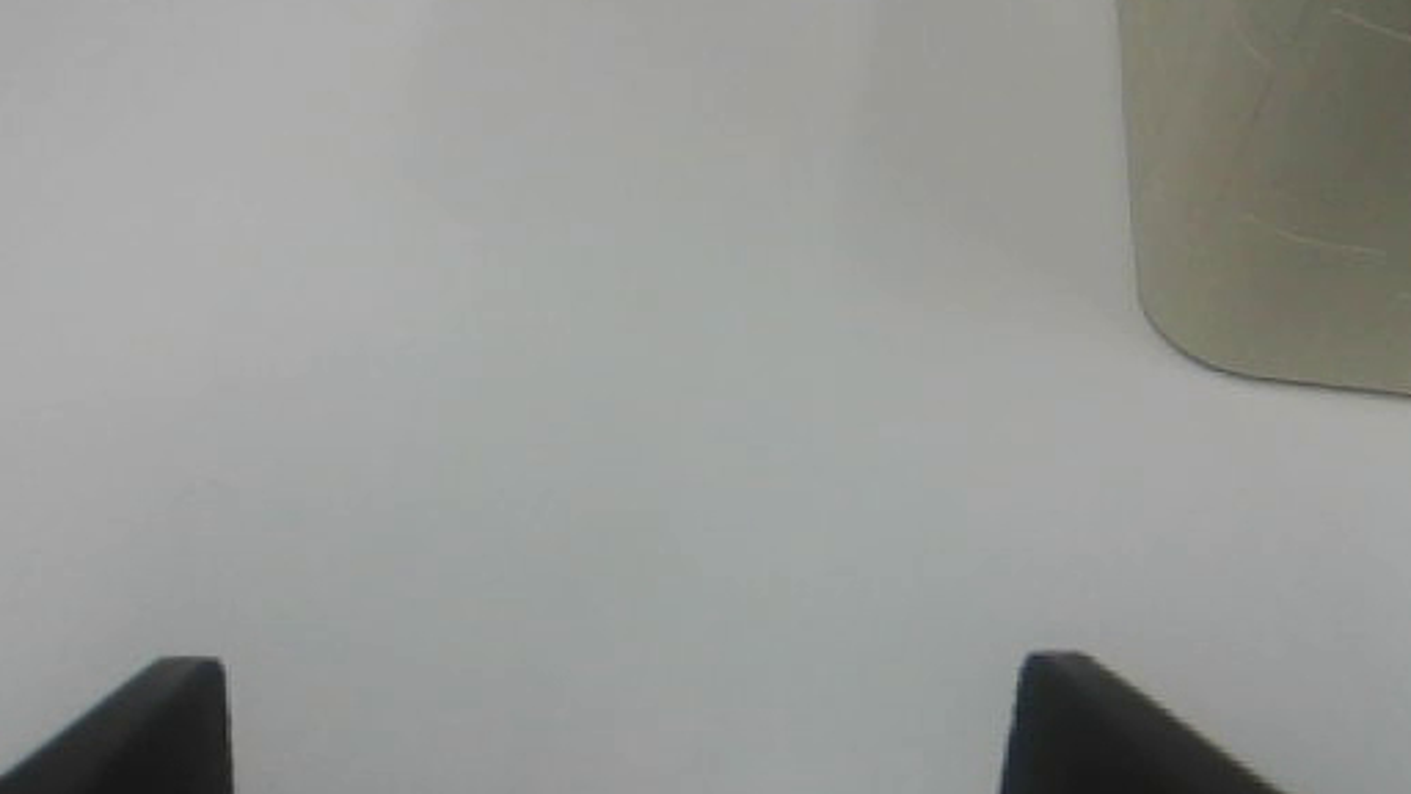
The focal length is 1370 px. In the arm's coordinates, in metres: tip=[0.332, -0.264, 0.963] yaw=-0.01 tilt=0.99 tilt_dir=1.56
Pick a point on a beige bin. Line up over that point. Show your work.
Beige bin: at (1304, 86)
Spot straight below the gripper: below the image
Gap right in the image ≈ 0.165 m
Gap up in the image ≈ 0.203 m
Image right, in the arm's axes = (cos(yaw), sin(yaw)) = (cos(-0.01), sin(-0.01)) = (1.000, -0.010)
Image up, in the arm's axes = (-sin(yaw), cos(yaw)) = (0.010, 1.000)
Move = gap right × image right + gap up × image up = 0.165 × (1.000, -0.010) + 0.203 × (0.010, 1.000) = (0.167, 0.201) m
New position = tip + move = (0.332, -0.264) + (0.167, 0.201) = (0.499, -0.063) m
Distance to move = √(0.167² + 0.201²) = 0.261 m
Lined up already (within 0.02 m)? 0.261 ≥ 0.02, so no
